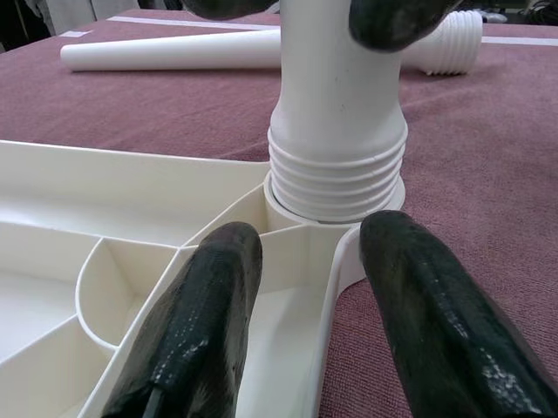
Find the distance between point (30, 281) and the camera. approx. 17.0 centimetres
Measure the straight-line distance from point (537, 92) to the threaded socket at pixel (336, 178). approx. 29.7 centimetres
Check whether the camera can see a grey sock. no
